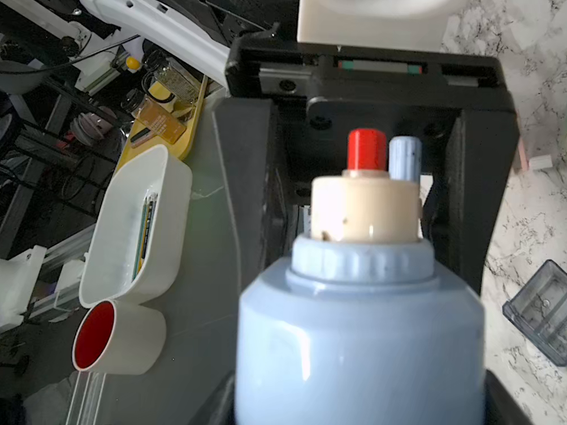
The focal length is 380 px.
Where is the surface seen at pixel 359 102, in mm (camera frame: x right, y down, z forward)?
(24, -32, 114)

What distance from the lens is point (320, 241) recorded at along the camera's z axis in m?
0.09

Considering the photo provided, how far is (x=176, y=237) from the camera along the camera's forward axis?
26.14 inches

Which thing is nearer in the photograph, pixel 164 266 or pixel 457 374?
pixel 457 374

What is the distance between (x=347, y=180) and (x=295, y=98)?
0.05 meters

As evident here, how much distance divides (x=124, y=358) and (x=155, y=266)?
118mm

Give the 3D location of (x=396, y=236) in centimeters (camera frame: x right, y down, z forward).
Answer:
(2.6, 0.5, 8.4)

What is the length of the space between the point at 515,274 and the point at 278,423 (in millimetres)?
324

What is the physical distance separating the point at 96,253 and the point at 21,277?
0.28 metres

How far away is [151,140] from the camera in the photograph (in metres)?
0.83

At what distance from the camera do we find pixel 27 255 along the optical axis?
935 mm

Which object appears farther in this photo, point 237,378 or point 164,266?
point 164,266

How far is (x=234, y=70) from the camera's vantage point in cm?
12.7

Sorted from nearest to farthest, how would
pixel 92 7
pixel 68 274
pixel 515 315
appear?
pixel 515 315, pixel 92 7, pixel 68 274

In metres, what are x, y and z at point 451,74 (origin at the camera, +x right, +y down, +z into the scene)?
(0.057, -0.044, 0.118)

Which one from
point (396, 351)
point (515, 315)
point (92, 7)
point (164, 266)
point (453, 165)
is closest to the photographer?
point (396, 351)

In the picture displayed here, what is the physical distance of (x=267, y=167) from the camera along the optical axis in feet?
0.41

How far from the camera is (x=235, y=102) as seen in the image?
0.442 ft

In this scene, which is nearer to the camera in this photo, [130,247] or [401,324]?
[401,324]

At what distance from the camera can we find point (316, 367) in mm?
74

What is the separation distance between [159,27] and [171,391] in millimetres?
427

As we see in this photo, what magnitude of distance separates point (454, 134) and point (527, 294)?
26.2 centimetres

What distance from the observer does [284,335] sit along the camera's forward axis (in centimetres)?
7.9
